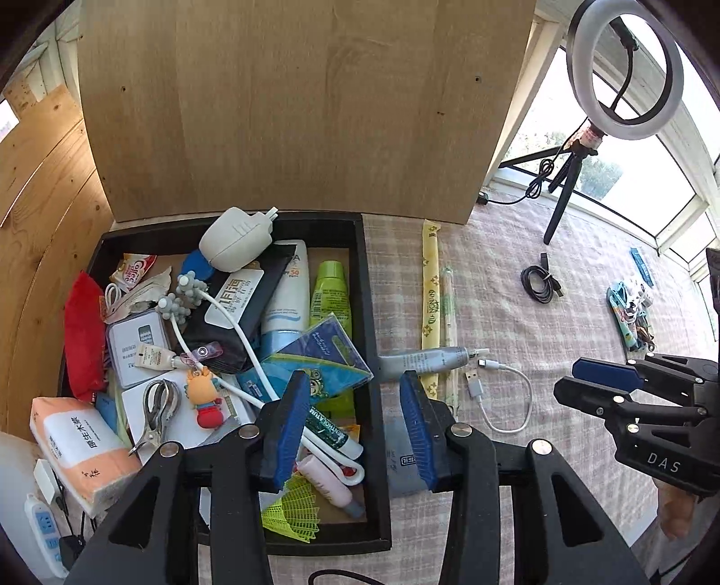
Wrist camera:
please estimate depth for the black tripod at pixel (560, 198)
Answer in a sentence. The range from the camera to the black tripod at pixel (560, 198) is 332 mm.
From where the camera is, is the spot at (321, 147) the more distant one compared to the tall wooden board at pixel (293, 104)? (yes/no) yes
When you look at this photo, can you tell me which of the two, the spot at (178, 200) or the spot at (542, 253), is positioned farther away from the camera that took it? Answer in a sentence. Between the spot at (178, 200) and the spot at (542, 253), the object deeper in the scene is the spot at (542, 253).
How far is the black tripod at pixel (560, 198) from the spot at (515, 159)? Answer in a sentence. A string stretched from the black tripod at pixel (560, 198) to the spot at (515, 159) would measure 113 mm.
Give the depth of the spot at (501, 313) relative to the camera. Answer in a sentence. From where the picture was taken, the spot at (501, 313) is about 312 mm away.
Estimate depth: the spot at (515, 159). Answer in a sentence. The distance from the camera to the spot at (515, 159) is 387 mm.
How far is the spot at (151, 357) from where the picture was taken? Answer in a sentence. The camera sees the spot at (151, 357) at a depth of 198 mm.
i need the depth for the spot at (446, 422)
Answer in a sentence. The spot at (446, 422) lies at roughly 81 mm from the camera.
